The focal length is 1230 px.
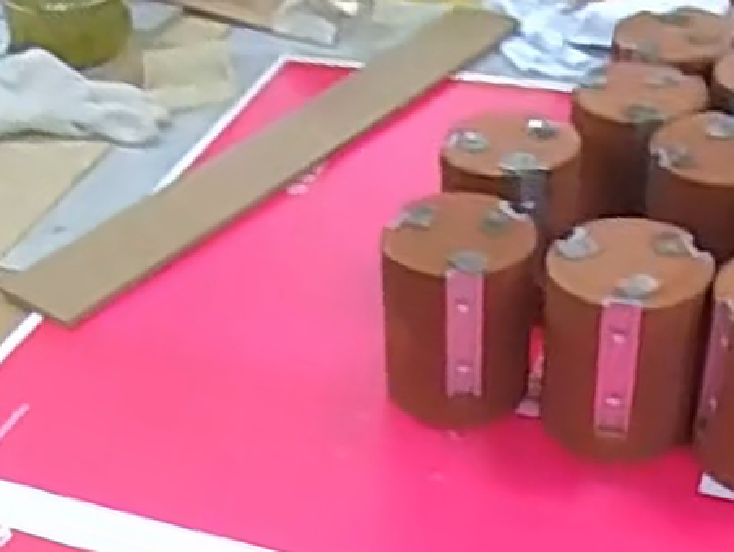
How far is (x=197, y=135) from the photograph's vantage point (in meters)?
0.928

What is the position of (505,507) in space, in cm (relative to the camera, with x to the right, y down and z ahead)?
(7.0, 11.6, 61.0)

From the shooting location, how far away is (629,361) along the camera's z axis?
593mm

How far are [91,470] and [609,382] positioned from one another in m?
0.274

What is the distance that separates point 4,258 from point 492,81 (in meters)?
0.399

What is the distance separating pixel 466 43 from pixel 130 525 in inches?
21.59

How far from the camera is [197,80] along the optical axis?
0.988 metres

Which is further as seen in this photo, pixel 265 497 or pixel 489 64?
pixel 489 64

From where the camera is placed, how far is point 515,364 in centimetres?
65.0

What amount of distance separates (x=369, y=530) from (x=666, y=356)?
167mm

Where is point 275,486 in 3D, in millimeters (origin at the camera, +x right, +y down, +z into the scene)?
(-48, 109, 630)

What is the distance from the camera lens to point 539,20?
40.18 inches

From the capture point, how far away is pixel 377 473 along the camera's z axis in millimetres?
630

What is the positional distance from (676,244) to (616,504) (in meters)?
0.132

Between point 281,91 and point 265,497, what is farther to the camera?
point 281,91

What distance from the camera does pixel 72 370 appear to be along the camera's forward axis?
2.315ft

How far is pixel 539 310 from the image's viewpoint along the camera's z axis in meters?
0.635

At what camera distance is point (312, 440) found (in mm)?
656

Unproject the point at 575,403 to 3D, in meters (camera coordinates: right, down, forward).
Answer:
(0.105, 0.064, 0.618)

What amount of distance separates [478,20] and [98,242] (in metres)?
0.397
